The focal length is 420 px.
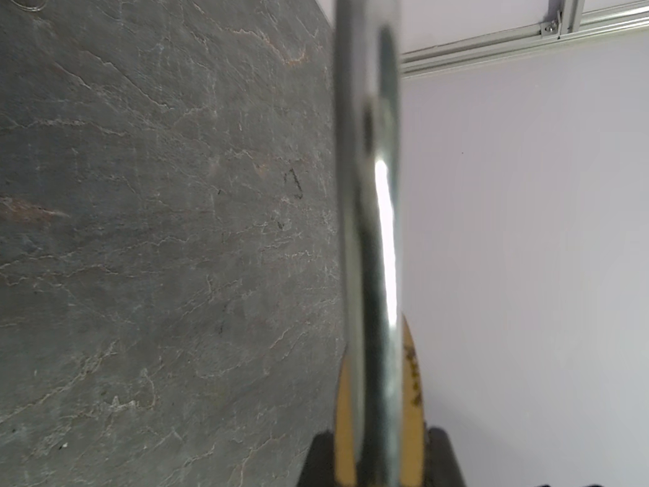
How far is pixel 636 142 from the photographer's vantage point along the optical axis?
62.3 cm

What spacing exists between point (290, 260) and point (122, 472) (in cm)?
26.2

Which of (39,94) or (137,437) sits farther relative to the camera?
(137,437)

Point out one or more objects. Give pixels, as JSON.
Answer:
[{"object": "shackle", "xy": [373, 190]}]

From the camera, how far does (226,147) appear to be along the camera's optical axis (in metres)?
0.404

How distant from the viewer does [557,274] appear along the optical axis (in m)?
0.643

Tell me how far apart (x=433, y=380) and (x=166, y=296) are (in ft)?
1.657

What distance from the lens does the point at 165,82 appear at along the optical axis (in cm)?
33.6

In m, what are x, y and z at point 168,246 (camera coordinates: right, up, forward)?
(-0.116, -0.002, 0.332)

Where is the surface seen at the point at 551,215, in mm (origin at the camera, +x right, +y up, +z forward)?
(382, 44, 659)

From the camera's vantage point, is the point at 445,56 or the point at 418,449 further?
the point at 445,56

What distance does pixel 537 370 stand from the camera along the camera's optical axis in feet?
2.081

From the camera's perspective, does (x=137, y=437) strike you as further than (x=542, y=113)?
No

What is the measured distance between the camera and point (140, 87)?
1.031 feet

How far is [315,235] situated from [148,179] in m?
0.282

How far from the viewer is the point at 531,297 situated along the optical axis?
25.73 inches

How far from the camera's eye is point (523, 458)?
2.046ft

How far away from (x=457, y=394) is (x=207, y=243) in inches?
19.55
